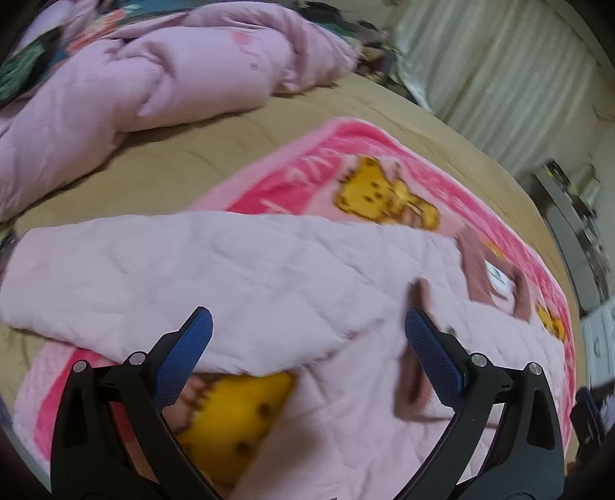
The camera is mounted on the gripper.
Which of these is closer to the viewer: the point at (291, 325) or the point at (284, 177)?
the point at (291, 325)

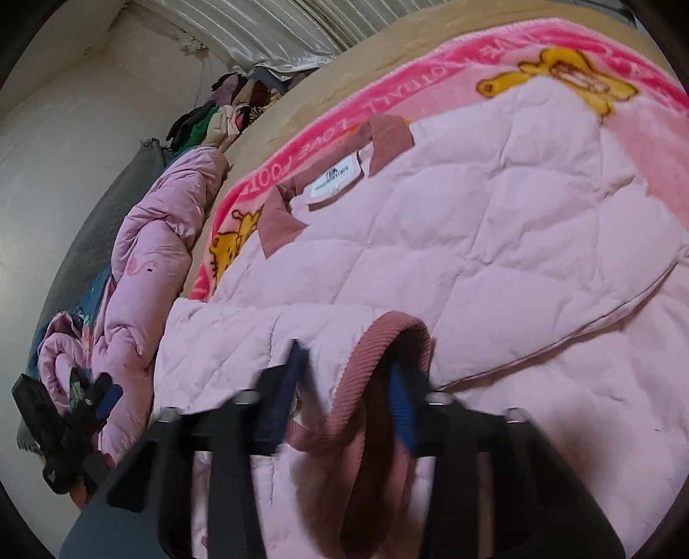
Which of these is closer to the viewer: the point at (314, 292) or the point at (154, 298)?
the point at (314, 292)

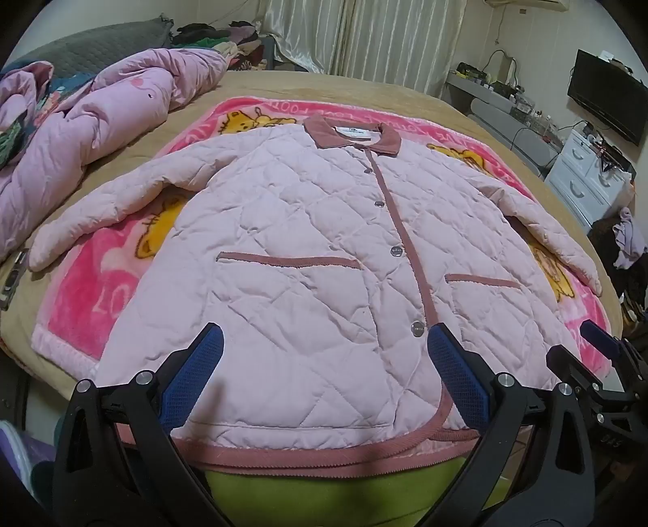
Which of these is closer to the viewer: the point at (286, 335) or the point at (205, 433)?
the point at (205, 433)

